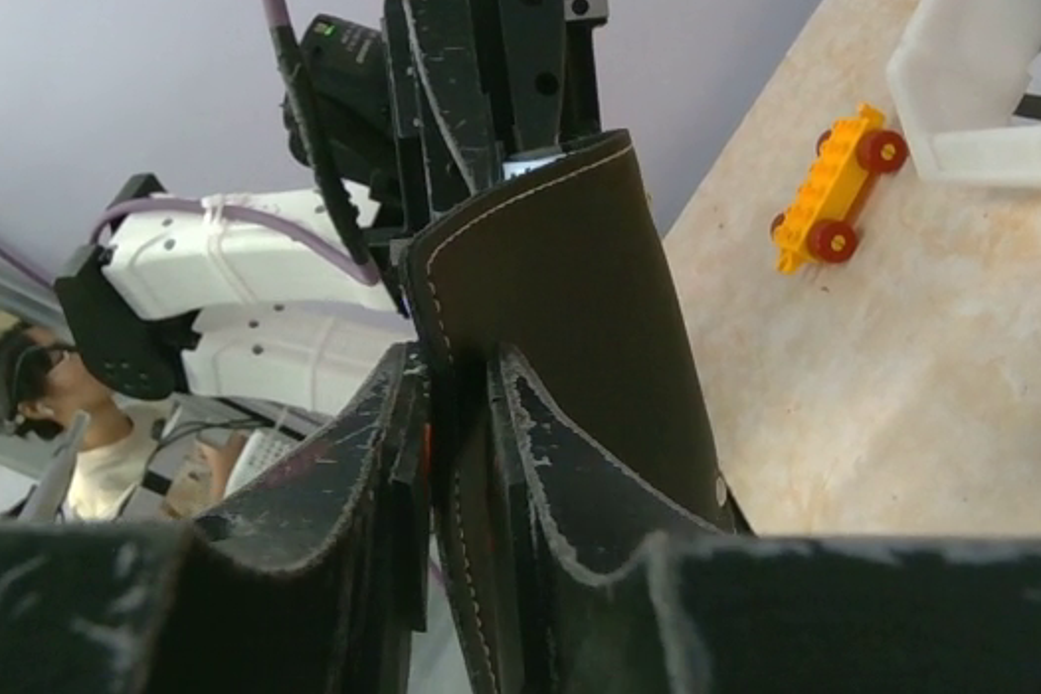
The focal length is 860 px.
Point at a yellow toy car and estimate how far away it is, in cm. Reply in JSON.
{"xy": [859, 147], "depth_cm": 53.7}
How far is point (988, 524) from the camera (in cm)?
36.1
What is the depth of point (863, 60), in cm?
62.9
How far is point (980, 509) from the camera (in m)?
0.368
